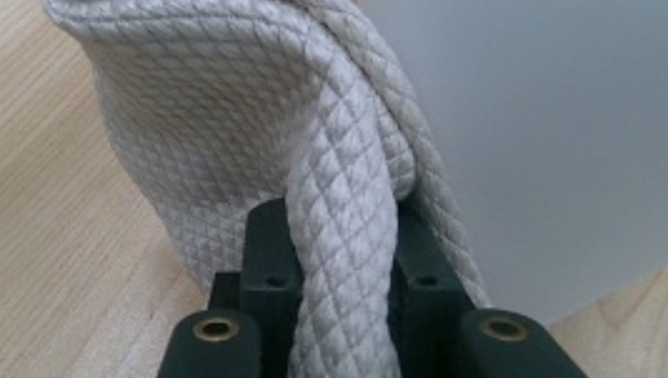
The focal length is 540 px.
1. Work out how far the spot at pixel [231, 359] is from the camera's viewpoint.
It's about 6.3cm away.
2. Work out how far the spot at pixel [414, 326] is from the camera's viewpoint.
It's about 7.6cm away.
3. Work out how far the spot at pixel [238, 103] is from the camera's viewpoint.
It's about 9.3cm away.
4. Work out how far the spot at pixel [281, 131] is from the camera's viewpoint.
It's about 9.4cm away.
